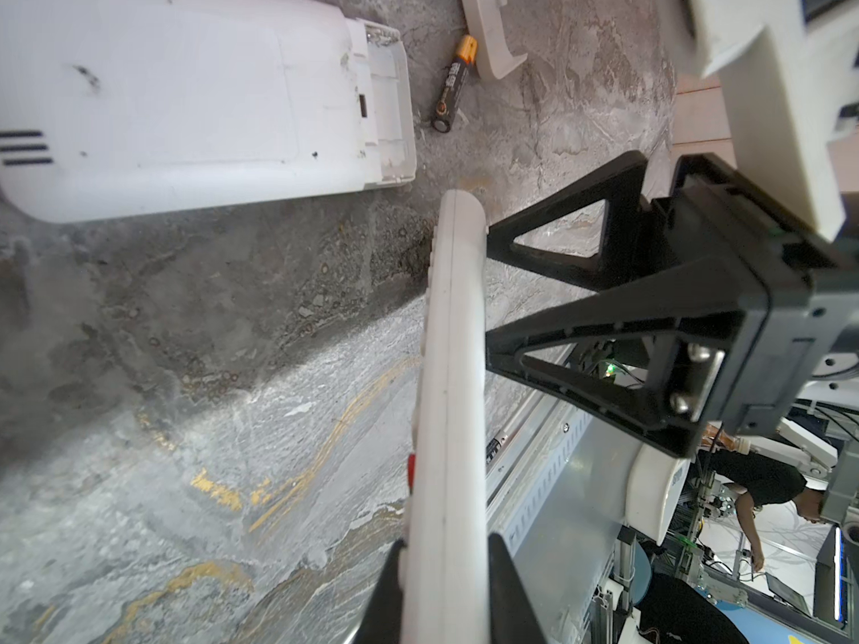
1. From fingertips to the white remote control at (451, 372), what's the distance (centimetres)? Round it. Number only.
4
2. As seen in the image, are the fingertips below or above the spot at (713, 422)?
below
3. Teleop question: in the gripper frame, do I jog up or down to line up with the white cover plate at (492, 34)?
up
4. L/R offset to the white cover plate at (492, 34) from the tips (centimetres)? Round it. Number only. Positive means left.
-3
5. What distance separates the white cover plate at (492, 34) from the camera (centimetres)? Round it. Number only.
20
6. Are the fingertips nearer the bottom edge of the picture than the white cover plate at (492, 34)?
yes
